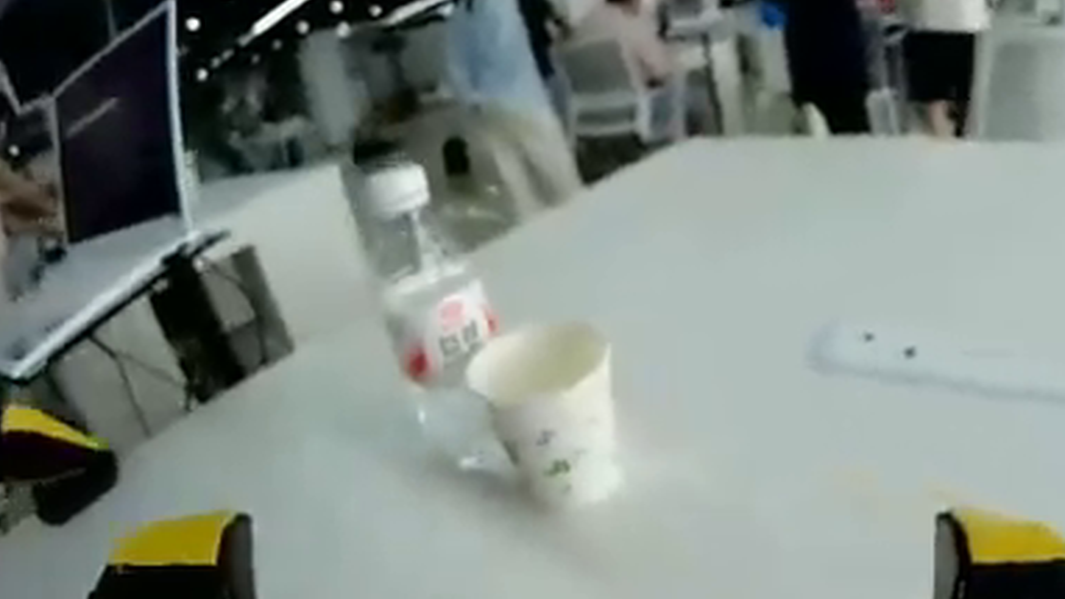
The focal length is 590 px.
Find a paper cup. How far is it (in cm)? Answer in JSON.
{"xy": [561, 436], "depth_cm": 26.2}
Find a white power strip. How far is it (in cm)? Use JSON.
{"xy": [851, 346], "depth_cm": 36.2}
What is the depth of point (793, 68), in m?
2.37
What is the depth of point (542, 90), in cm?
276.7
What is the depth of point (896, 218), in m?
0.54
